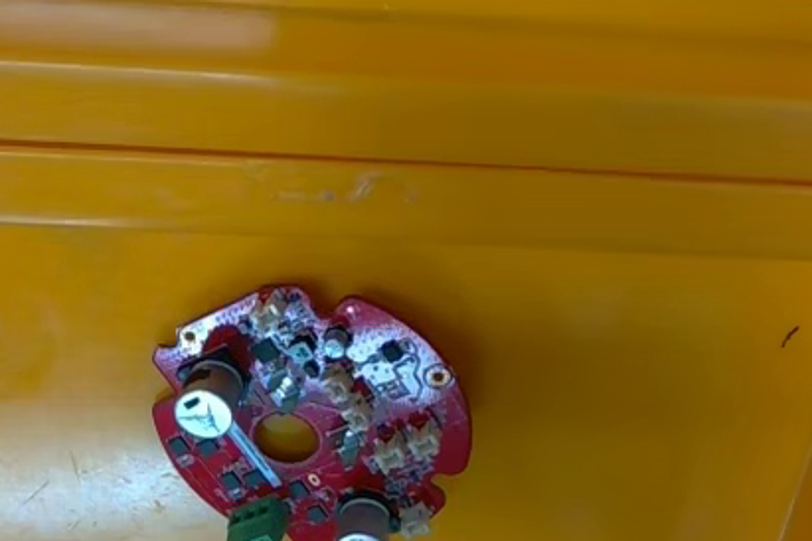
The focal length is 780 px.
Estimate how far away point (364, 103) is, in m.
0.136
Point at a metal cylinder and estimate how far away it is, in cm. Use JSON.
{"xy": [360, 532], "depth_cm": 22.0}
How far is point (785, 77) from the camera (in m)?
0.164
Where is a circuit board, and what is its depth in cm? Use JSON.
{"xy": [380, 405], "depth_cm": 21.6}
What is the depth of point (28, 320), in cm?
21.8
